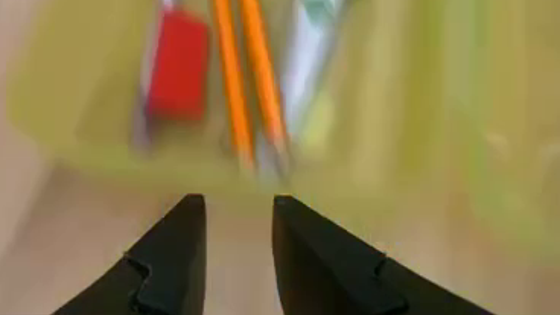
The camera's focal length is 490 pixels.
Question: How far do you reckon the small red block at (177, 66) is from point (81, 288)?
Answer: 8.7 centimeters

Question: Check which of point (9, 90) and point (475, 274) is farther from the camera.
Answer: point (9, 90)

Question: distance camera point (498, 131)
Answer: 18.1 centimeters

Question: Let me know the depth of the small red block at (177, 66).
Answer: 18.3 centimeters

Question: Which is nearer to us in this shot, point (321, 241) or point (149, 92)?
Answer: point (321, 241)

